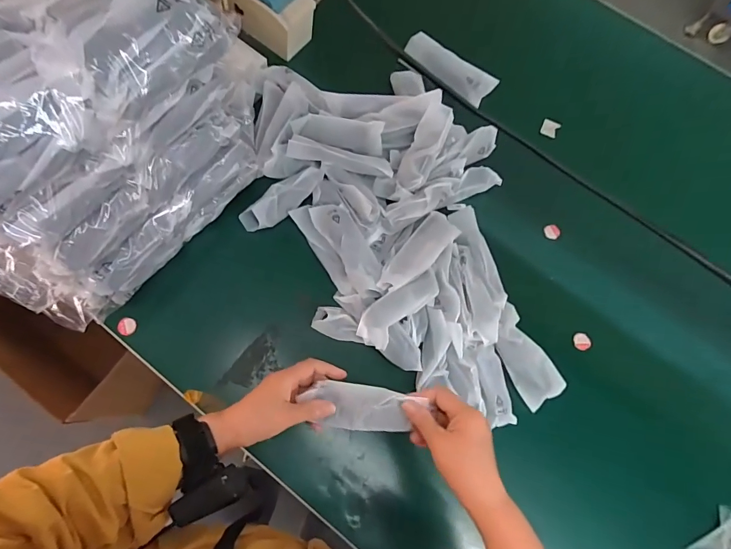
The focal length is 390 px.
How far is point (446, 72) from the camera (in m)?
0.660
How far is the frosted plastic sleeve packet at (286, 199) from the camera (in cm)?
57.8
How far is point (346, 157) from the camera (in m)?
0.576
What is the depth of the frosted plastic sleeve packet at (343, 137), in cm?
59.7
